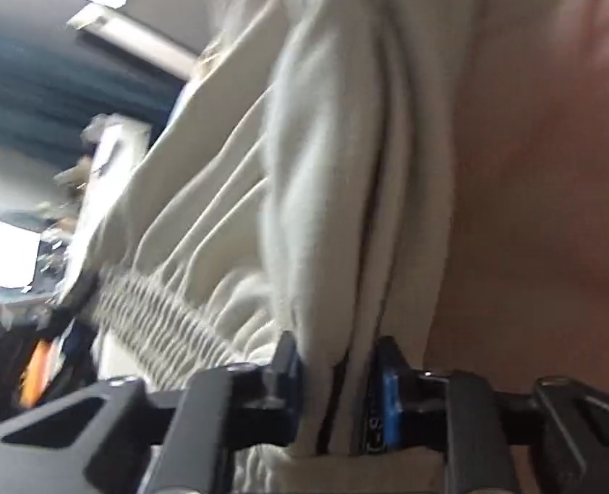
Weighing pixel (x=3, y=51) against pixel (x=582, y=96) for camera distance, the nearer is pixel (x=582, y=96).
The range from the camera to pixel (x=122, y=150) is 1.83 m.
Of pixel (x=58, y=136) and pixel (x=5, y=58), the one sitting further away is pixel (x=58, y=136).
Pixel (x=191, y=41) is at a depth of 1.85 m.
